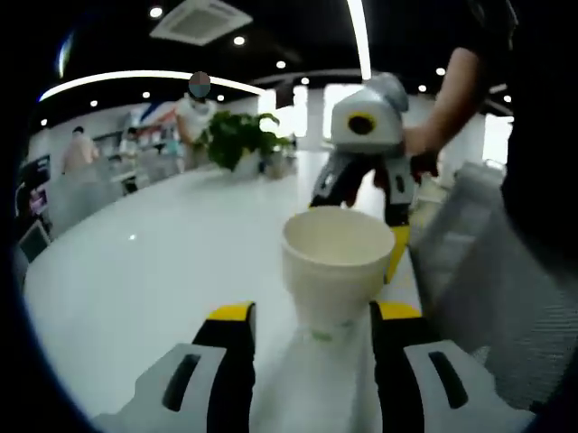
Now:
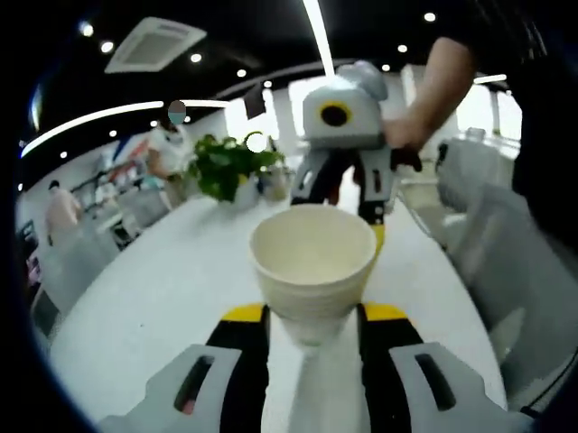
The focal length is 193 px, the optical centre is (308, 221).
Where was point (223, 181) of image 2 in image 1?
[229, 152]
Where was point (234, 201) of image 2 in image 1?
[234, 170]
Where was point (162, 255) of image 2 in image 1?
[158, 202]
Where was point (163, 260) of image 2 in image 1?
[157, 205]
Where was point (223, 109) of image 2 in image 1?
[258, 96]
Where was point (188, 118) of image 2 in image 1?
[221, 97]
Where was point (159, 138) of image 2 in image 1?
[185, 105]
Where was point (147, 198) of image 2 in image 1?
[164, 162]
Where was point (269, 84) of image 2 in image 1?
[306, 81]
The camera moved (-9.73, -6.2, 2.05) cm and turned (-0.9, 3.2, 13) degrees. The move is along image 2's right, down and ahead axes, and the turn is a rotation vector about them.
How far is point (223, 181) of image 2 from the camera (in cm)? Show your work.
Match in image 1: (229, 152)
Lens distortion: too large to triangulate
Estimated depth ≈ 59.1 cm
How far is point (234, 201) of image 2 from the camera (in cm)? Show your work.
Match in image 1: (234, 170)
Lens distortion: too large to triangulate
Estimated depth ≈ 64.4 cm
